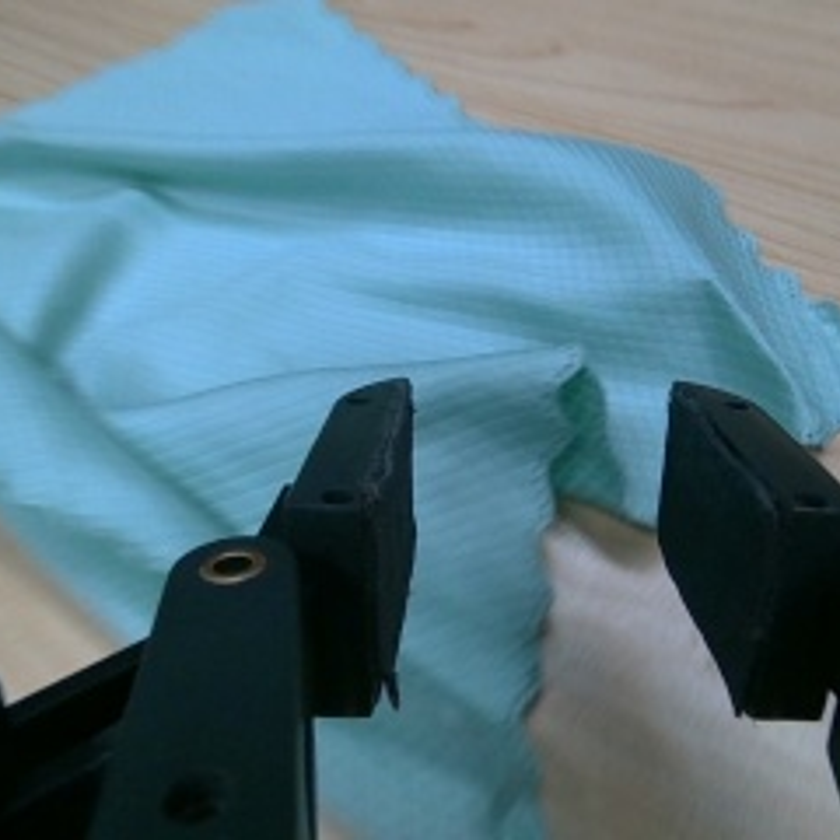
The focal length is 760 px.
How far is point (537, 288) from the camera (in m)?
0.17
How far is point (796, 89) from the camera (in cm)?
20.9
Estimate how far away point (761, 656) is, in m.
0.07
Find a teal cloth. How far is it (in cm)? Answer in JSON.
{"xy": [239, 236], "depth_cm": 19.1}
